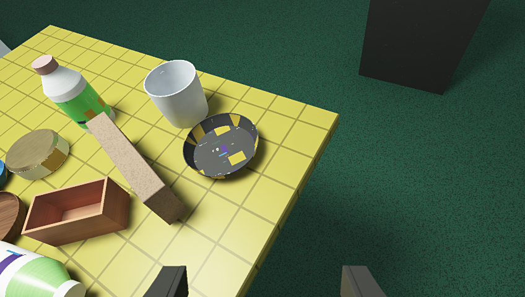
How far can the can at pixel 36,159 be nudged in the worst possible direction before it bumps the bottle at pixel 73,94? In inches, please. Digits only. 1.2
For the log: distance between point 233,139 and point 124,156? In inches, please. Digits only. 6.1
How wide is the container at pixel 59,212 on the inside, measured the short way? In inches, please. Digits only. 1.9
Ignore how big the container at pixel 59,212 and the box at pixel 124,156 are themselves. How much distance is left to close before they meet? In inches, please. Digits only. 0.7
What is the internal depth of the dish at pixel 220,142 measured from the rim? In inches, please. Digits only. 0.8
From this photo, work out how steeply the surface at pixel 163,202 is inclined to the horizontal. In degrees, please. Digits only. 90
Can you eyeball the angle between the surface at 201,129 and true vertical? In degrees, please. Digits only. 21
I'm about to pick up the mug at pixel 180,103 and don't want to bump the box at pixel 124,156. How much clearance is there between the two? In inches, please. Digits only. 2.5
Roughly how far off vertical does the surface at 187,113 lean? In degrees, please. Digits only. 4
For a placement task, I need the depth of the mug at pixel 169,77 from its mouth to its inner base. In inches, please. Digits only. 3.1
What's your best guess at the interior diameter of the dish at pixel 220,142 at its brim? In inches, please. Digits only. 4.4
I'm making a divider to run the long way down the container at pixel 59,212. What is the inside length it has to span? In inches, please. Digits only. 3.7
